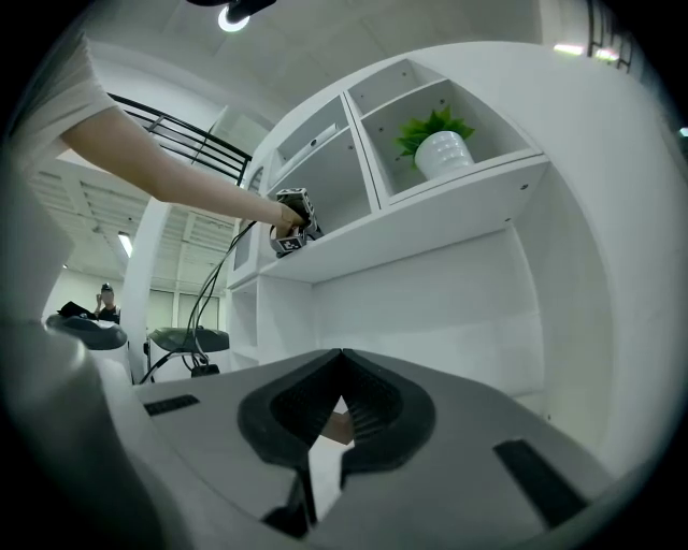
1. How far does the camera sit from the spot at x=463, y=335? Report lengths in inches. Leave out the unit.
12.9
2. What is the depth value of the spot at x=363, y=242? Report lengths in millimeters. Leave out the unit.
338
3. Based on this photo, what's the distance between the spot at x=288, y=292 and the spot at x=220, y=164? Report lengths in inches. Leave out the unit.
99.3
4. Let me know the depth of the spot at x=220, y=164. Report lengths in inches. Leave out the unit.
67.3
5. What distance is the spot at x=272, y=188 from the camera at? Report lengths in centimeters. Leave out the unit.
52.6
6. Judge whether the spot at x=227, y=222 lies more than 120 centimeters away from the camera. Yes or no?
yes
